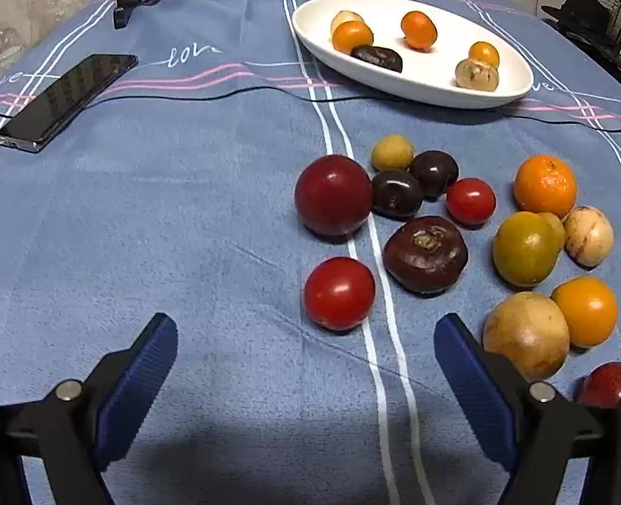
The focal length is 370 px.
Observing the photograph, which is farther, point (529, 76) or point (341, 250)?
point (529, 76)

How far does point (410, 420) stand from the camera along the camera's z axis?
14.1 centimetres

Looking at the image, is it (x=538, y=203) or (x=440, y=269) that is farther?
(x=538, y=203)

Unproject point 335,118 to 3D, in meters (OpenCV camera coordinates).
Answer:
(0.019, -0.101, 0.262)

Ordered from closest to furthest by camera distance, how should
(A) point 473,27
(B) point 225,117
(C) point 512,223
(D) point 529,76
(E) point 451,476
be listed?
(E) point 451,476, (C) point 512,223, (B) point 225,117, (D) point 529,76, (A) point 473,27

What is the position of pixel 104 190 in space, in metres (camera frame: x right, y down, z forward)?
(-0.132, -0.037, 0.205)

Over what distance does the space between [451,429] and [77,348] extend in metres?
0.175

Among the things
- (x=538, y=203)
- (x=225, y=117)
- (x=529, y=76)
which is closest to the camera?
(x=538, y=203)

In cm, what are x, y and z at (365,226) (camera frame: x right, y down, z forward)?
(3.0, -1.4, 20.2)

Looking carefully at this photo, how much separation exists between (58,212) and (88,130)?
8.8 centimetres

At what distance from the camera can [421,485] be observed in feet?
0.404

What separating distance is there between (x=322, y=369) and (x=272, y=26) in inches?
14.77

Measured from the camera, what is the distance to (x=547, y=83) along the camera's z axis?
1.083 ft

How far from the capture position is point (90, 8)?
1.354 ft

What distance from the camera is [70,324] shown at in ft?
0.500

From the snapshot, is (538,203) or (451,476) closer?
(451,476)

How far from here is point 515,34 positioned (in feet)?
1.343

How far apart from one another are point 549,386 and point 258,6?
0.504 metres

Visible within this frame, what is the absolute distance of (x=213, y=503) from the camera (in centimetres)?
11.4

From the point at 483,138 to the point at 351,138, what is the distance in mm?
112

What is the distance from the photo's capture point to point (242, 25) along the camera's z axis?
1.162ft

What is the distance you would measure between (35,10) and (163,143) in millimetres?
1308

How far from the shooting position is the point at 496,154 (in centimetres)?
24.9
